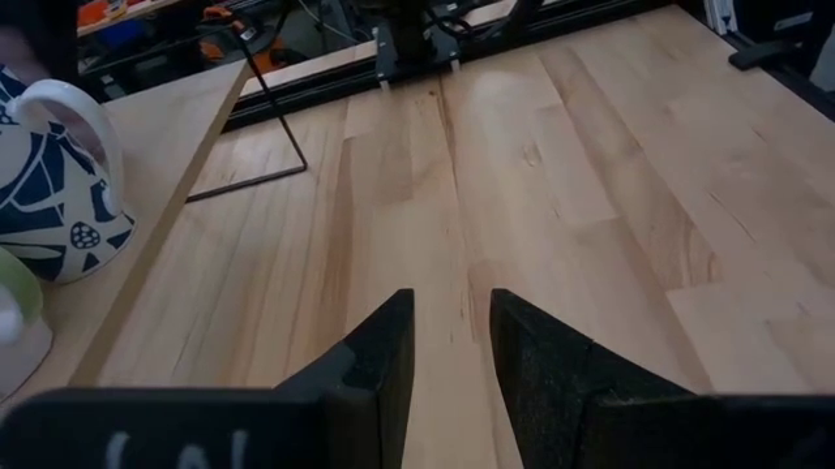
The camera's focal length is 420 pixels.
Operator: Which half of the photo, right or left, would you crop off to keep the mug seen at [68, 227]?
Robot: right
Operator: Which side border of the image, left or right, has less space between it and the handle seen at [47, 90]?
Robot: left
